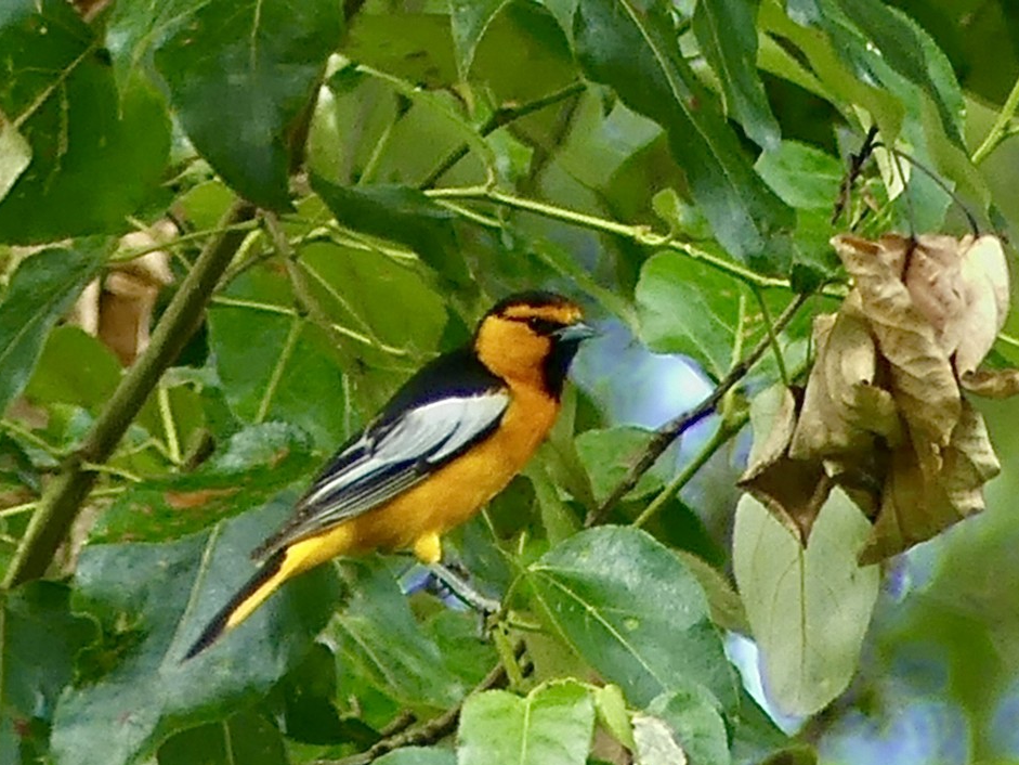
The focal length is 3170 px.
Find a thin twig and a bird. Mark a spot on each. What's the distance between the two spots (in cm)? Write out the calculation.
Thin twig: pixel (126, 401), depth ≈ 103.7 cm
Bird: pixel (429, 451), depth ≈ 123.8 cm
Gap in the image plane ≈ 9.0 cm
Depth gap = 123.8 − 103.7 = 20.1 cm
Straight-line distance = √(gap in the image plane² + depth gap²) = √(9.0² + 20.1²) = 22.0 cm
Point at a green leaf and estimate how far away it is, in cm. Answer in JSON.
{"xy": [157, 648], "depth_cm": 95.0}
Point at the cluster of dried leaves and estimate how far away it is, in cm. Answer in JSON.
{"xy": [897, 392], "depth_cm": 90.1}
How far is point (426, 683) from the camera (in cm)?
105.4
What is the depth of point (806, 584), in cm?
102.6
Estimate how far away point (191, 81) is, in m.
0.94
